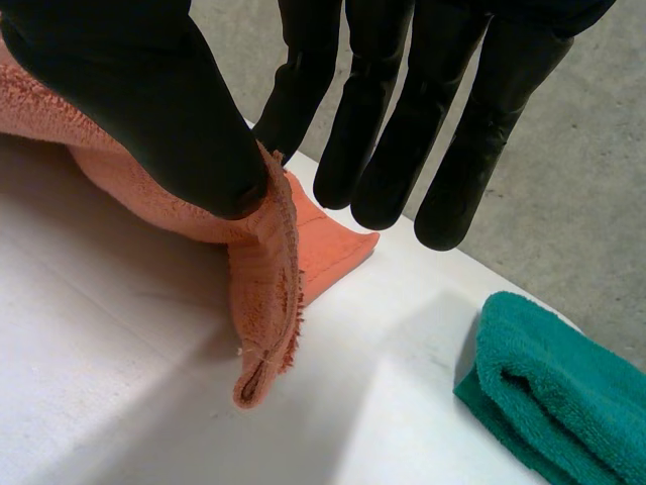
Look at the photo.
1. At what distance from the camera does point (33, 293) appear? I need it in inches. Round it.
8 inches.
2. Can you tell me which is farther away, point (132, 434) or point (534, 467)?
Point (534, 467).
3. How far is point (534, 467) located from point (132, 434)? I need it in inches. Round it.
10 inches.
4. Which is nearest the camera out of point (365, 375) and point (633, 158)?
Point (365, 375).
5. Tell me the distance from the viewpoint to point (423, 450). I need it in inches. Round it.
9 inches.
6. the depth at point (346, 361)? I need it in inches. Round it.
11 inches.
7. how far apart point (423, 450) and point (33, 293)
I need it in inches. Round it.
9 inches.
